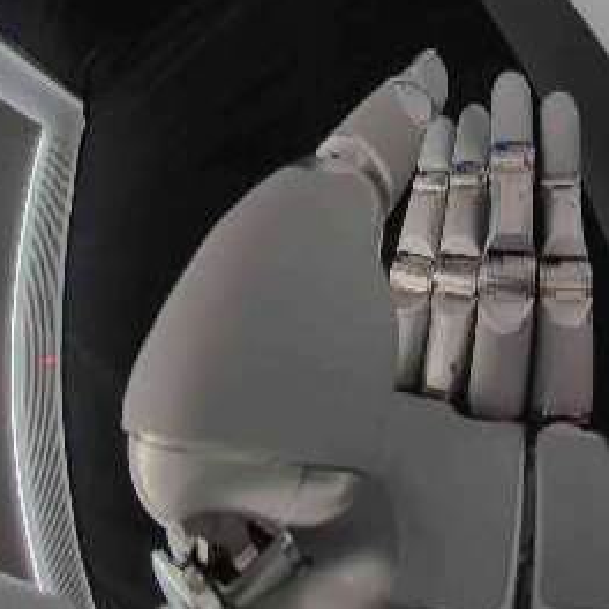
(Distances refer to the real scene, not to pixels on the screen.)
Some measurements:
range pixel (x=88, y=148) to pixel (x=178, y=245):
88 cm
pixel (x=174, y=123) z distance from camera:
95 cm
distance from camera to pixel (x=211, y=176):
85 cm
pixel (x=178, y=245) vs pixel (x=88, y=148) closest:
pixel (x=178, y=245)
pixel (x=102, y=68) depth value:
118 cm
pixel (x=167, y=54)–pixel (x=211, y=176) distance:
58 cm
